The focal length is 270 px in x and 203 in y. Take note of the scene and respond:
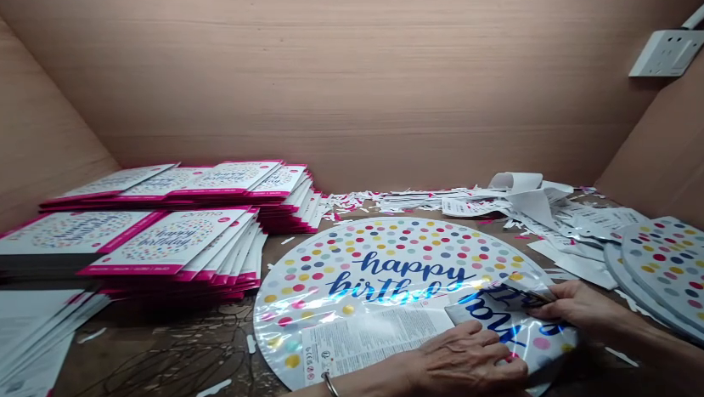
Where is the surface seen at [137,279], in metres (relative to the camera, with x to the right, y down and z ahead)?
(-0.267, 0.138, 0.360)

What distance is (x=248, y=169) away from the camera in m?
0.580

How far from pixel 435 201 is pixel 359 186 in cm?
20.4

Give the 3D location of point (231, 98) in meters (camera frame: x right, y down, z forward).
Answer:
(-0.237, -0.263, 0.616)

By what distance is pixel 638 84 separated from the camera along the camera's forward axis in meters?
0.519

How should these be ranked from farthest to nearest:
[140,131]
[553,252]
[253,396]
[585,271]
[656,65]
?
1. [140,131]
2. [656,65]
3. [553,252]
4. [585,271]
5. [253,396]

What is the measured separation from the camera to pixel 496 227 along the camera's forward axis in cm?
52.6

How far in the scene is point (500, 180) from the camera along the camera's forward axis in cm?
65.3

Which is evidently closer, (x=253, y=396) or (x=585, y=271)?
(x=253, y=396)

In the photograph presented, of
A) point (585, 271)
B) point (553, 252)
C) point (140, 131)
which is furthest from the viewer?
point (140, 131)

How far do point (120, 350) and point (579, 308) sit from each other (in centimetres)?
52.2

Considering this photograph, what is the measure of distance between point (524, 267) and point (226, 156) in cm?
70.7

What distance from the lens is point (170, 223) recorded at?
1.525ft

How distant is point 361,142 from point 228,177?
294 millimetres

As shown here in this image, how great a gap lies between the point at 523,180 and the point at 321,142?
1.556ft

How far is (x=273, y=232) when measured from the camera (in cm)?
54.4

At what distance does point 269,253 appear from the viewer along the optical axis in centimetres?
49.1

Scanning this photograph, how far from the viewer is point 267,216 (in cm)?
51.5

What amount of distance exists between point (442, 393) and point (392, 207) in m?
0.471

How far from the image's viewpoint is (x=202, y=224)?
444 mm

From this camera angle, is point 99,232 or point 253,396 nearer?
point 253,396

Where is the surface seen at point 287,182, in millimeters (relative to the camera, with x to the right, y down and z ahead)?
(-119, -37, 543)

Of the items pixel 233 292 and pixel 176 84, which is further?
pixel 176 84
